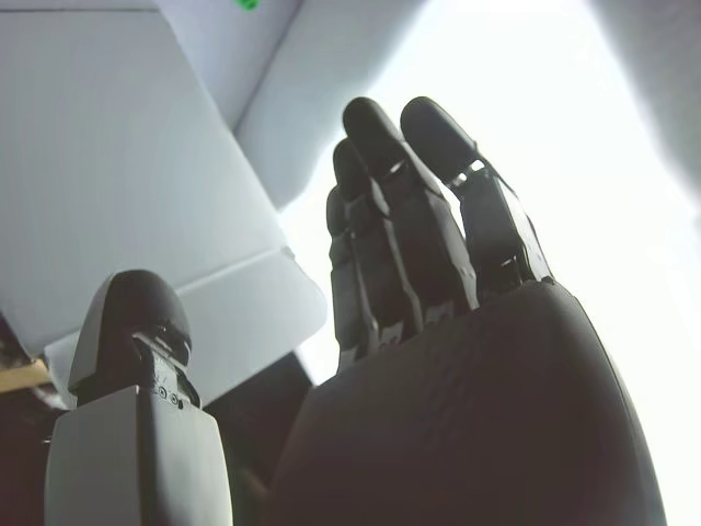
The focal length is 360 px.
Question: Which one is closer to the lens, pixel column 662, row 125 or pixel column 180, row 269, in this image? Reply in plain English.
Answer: For pixel column 662, row 125 versus pixel column 180, row 269, closer to the camera is pixel column 662, row 125.

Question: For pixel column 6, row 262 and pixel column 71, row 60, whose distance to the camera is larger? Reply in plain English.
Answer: Seen from the camera, of pixel column 6, row 262 and pixel column 71, row 60 the further one is pixel column 71, row 60.

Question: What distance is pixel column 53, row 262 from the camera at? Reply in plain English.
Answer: The depth at pixel column 53, row 262 is 16.2 centimetres.

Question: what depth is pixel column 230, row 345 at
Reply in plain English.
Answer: Pixel column 230, row 345 lies at roughly 19.7 centimetres from the camera.

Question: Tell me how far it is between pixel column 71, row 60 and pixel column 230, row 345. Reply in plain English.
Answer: distance from pixel column 71, row 60 to pixel column 230, row 345 is roughly 17.7 centimetres

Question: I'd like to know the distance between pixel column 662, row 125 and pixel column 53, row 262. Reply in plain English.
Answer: Measured in 3D, the distance from pixel column 662, row 125 to pixel column 53, row 262 is 28.1 centimetres.

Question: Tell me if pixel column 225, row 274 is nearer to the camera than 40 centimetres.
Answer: Yes.

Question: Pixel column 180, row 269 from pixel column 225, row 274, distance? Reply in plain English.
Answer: The estimated distance from pixel column 225, row 274 to pixel column 180, row 269 is 2.3 centimetres.

